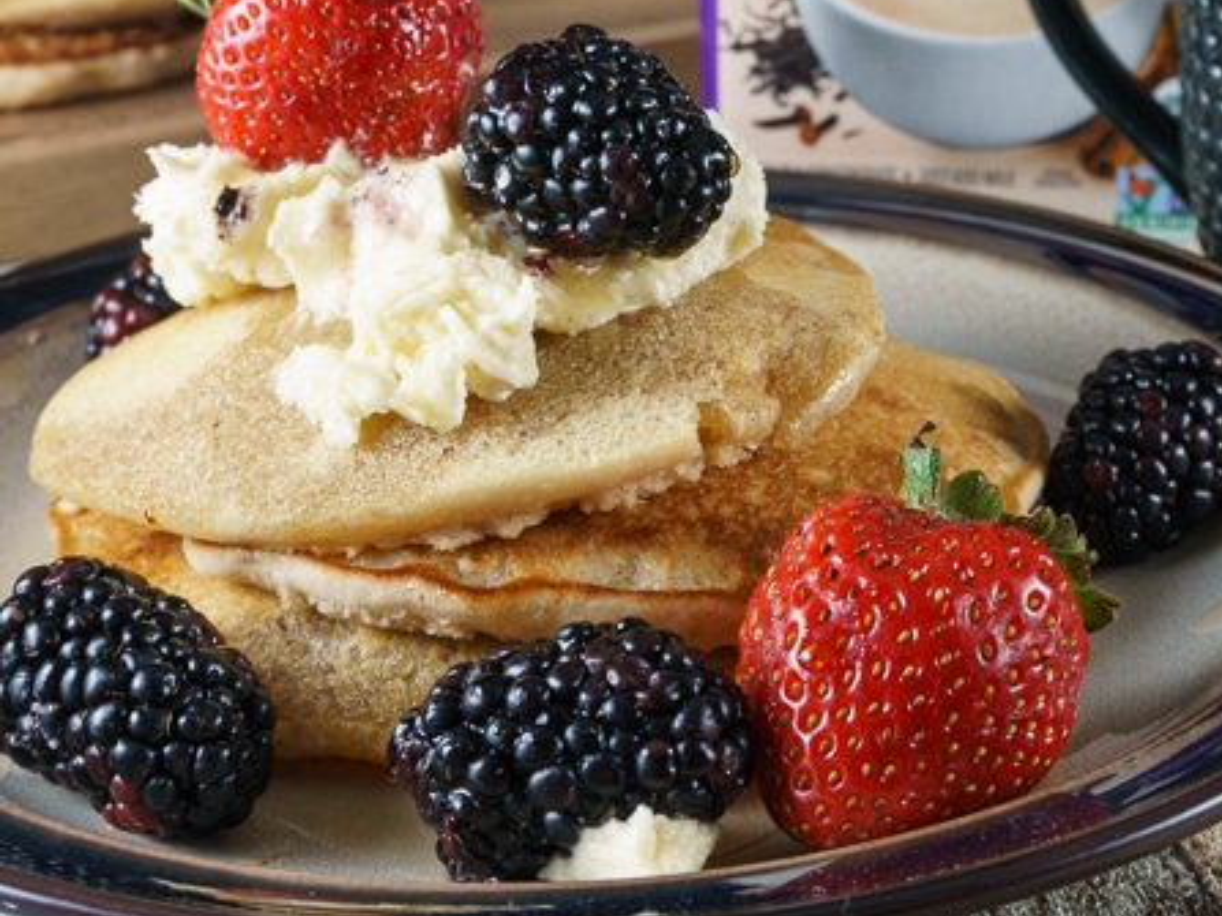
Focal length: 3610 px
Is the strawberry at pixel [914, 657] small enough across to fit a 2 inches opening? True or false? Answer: true
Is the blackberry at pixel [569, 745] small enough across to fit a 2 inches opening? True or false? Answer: true
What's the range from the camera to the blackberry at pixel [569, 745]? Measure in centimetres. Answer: 36.3 centimetres
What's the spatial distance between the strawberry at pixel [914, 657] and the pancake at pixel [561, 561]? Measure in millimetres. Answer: 49 millimetres
